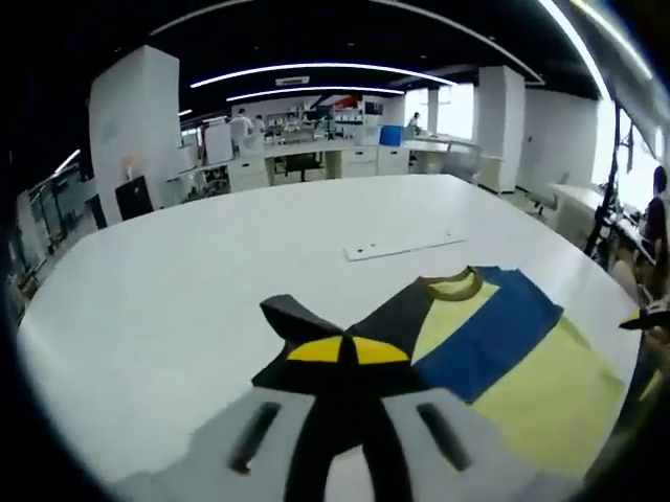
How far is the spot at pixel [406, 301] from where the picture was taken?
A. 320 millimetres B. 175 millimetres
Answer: A. 320 millimetres
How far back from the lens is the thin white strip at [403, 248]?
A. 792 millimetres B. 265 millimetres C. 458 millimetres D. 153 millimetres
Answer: C. 458 millimetres
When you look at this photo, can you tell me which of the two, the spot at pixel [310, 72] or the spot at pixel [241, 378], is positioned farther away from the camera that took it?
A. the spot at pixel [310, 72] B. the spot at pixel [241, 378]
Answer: A. the spot at pixel [310, 72]
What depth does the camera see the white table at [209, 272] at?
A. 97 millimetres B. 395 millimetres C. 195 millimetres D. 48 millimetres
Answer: B. 395 millimetres
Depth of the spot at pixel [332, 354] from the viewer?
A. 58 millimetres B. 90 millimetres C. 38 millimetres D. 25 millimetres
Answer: B. 90 millimetres
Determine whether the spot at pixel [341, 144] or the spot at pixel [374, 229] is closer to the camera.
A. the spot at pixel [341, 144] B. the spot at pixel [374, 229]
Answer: B. the spot at pixel [374, 229]
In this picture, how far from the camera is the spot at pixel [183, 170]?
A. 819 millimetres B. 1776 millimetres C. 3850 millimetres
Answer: B. 1776 millimetres
